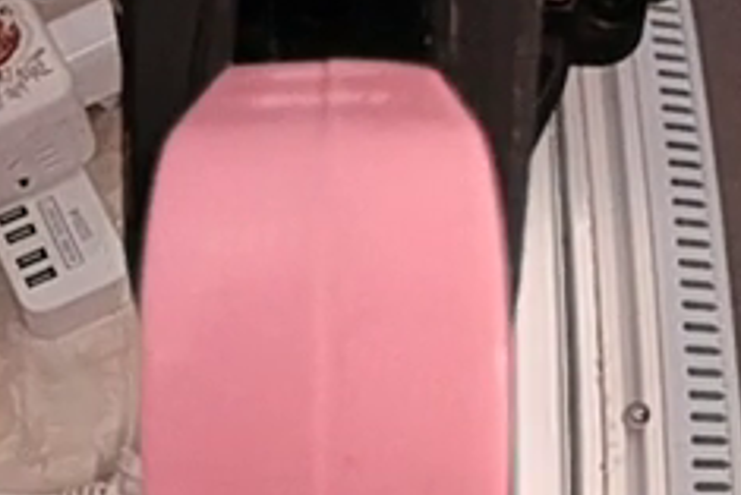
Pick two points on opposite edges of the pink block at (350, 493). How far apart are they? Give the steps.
True size ~ 1.7 cm
Endpoints: (146, 493), (509, 493)
Size in the image = 509 - 146 = 363 px
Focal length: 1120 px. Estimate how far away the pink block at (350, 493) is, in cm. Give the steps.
Depth = focal length * true size / size in the image = 1120 * 1.7 / 363 = 5.2 cm
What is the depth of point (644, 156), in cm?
53.7
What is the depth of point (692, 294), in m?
0.503
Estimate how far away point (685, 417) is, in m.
0.472
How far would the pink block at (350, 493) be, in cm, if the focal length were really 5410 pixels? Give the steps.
Depth = focal length * true size / size in the image = 5410 * 1.7 / 363 = 25.3 cm
